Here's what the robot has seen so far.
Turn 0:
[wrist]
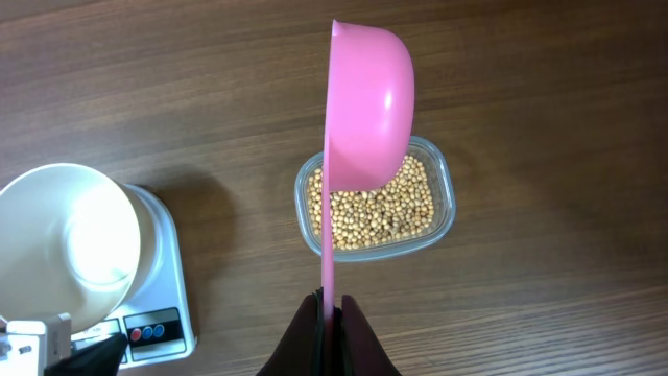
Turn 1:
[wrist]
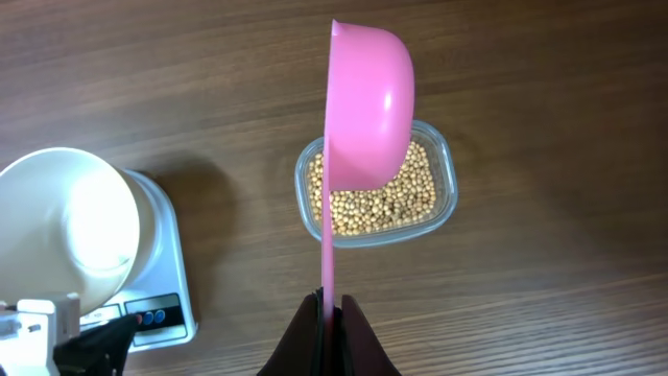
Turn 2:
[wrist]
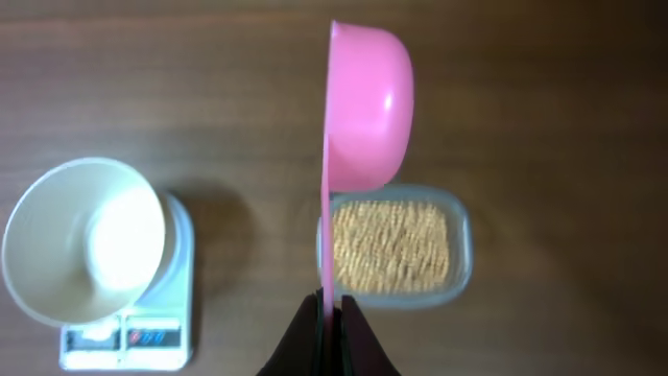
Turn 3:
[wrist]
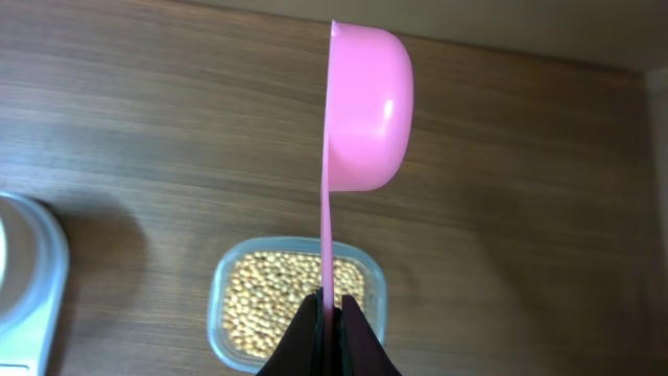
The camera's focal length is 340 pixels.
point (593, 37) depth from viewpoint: 443 mm
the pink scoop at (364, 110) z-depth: 108 mm
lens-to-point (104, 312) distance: 352 mm
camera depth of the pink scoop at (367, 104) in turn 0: 108 mm
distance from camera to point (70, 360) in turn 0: 318 mm
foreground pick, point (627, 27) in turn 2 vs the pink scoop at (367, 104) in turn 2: the pink scoop at (367, 104) in turn 2
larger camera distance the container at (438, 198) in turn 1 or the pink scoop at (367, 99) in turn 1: the container
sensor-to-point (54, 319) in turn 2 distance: 327 mm
